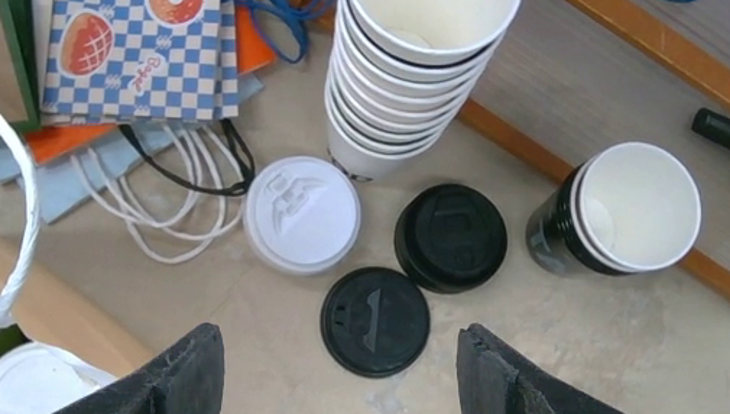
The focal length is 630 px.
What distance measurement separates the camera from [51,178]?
49.1 centimetres

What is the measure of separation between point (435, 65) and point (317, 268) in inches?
8.29

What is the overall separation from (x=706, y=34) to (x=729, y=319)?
10.39 inches

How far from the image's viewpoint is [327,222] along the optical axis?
0.482 meters

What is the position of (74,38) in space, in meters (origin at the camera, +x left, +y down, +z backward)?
(0.225, -0.129, -0.492)

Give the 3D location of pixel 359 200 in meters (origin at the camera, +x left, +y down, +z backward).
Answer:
(0.005, -0.005, -0.533)

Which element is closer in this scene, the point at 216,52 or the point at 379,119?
the point at 379,119

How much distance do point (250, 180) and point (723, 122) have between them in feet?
1.381

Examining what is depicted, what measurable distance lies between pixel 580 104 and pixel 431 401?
29.9 centimetres

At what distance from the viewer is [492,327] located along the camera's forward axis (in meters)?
0.527

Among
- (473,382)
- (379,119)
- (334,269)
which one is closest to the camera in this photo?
(473,382)

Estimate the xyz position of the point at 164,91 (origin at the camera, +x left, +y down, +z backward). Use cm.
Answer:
(15.4, -8.7, -48.6)

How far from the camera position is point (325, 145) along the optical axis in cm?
54.0

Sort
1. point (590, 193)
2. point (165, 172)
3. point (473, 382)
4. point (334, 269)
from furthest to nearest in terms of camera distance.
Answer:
point (334, 269)
point (165, 172)
point (590, 193)
point (473, 382)

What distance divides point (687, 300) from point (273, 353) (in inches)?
14.56

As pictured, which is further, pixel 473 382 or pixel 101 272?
pixel 101 272

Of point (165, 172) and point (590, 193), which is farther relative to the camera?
point (165, 172)

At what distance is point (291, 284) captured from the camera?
508mm

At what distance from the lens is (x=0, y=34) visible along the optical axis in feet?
1.488

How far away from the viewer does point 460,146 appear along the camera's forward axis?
1.838 feet

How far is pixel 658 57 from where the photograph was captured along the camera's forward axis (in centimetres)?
42.9

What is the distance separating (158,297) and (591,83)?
0.427 meters

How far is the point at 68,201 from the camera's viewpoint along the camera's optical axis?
1.605 feet
